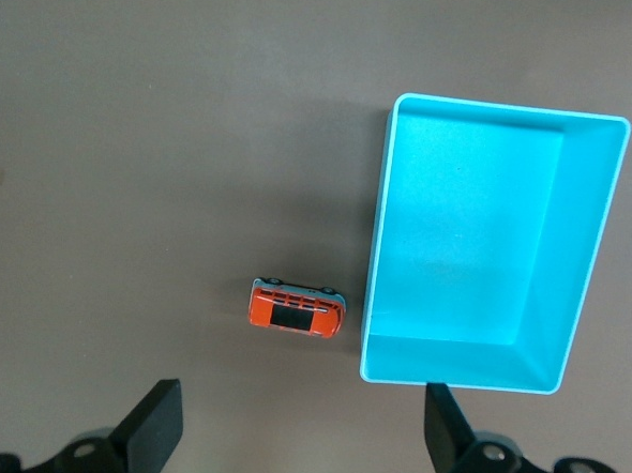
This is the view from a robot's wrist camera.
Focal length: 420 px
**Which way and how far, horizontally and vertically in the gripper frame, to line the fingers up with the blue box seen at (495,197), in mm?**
Right 218 mm and up 74 mm

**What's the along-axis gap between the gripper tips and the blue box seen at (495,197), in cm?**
37.0 cm

